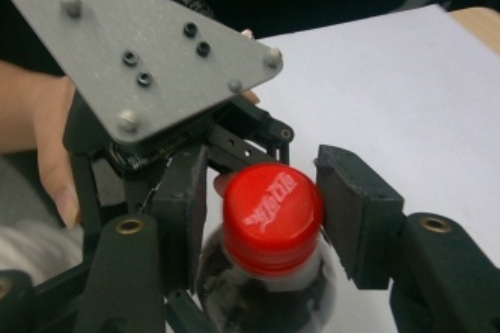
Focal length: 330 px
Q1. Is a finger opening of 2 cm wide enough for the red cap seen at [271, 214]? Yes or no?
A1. No.

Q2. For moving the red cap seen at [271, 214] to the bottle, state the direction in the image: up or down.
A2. Down.

